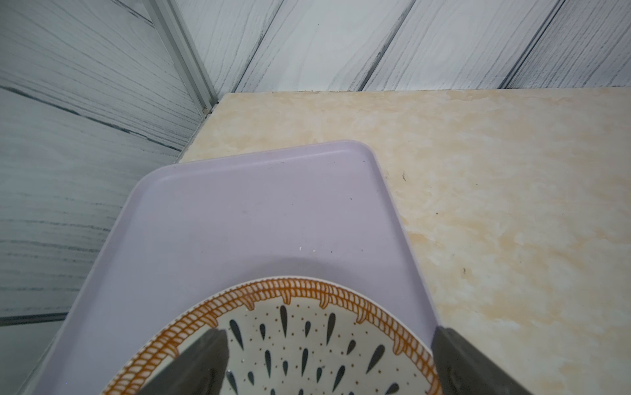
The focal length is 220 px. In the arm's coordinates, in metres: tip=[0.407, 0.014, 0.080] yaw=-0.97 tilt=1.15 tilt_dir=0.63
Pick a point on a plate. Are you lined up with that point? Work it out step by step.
Plate: pixel (307, 325)
Spot straight below the gripper: (325, 352)
Error right in the picture ≈ -0.013 m
Error up in the picture ≈ 0.015 m
Picture right, in the arm's axes = (cos(yaw), sin(yaw)) = (cos(-0.97), sin(-0.97)) = (0.565, -0.825)
Picture up, in the arm's axes = (-sin(yaw), cos(yaw)) = (0.825, 0.565)
Move = error right × picture right + error up × picture up = -0.013 × (0.565, -0.825) + 0.015 × (0.825, 0.565) = (0.005, 0.019) m
Target = tip + move = (0.407, 0.014) + (0.005, 0.019) = (0.412, 0.033) m
Length of the move = √(0.005² + 0.019²) = 0.01965 m
Lined up (within 0.02 m)? 0.01965 < 0.02, so yes
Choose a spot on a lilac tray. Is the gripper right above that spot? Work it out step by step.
Lilac tray: pixel (255, 205)
Spot straight below the gripper: (325, 352)
Error right in the picture ≈ -0.070 m
Error up in the picture ≈ 0.121 m
Picture right, in the arm's axes = (cos(yaw), sin(yaw)) = (cos(-0.97), sin(-0.97)) = (0.565, -0.825)
Picture up, in the arm's axes = (-sin(yaw), cos(yaw)) = (0.825, 0.565)
Move = error right × picture right + error up × picture up = -0.070 × (0.565, -0.825) + 0.121 × (0.825, 0.565) = (0.060, 0.126) m
Target = tip + move = (0.407, 0.014) + (0.060, 0.126) = (0.467, 0.140) m
Length of the move = √(0.060² + 0.126²) = 0.140 m
Lined up (within 0.02 m)? 0.140 ≥ 0.02, so no
